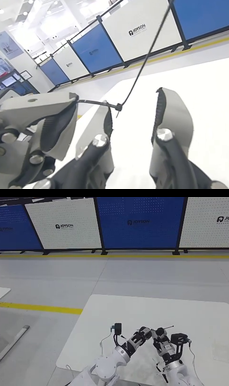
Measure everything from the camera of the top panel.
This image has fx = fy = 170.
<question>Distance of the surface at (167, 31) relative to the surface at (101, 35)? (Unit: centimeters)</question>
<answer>Just about 132.7cm.</answer>
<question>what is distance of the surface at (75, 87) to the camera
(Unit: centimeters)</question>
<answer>Roughly 403.0cm.</answer>
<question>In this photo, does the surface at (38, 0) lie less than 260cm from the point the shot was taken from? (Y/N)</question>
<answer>N</answer>
